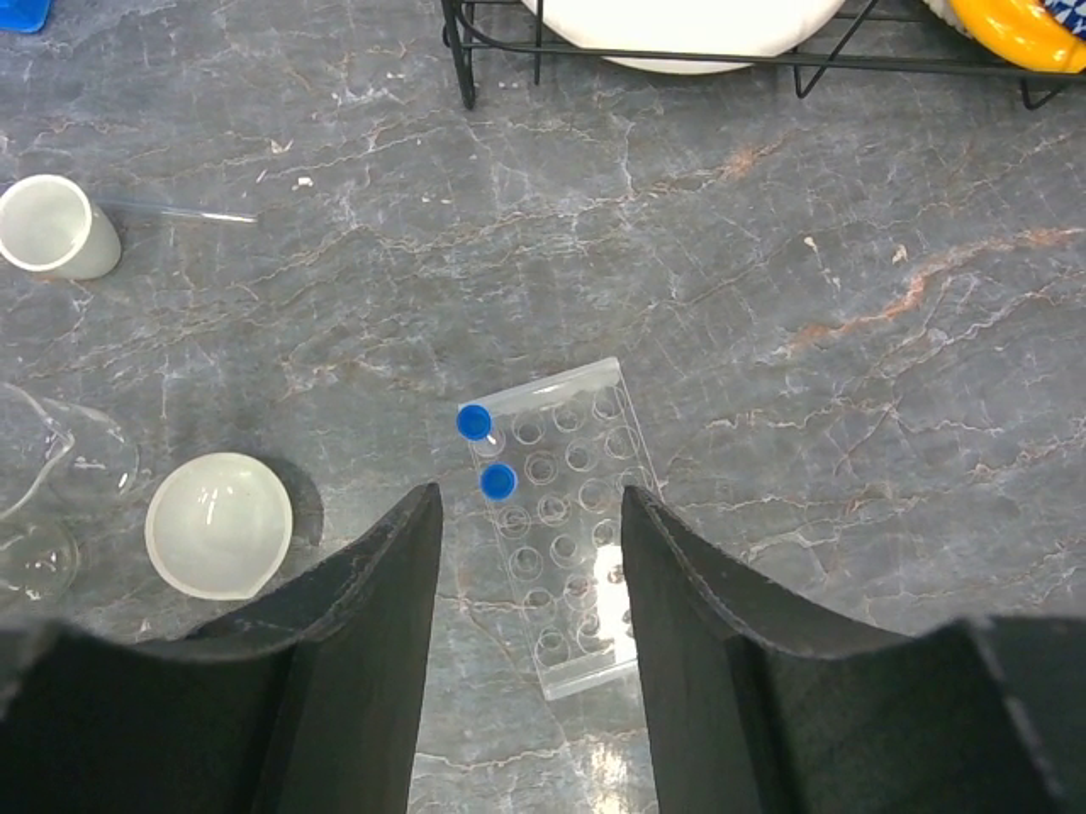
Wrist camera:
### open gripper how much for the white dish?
66 mm

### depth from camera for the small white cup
About 315 mm from the camera.

